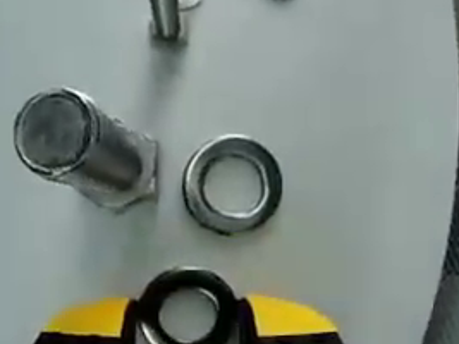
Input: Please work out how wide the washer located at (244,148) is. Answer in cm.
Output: 3.6 centimeters.
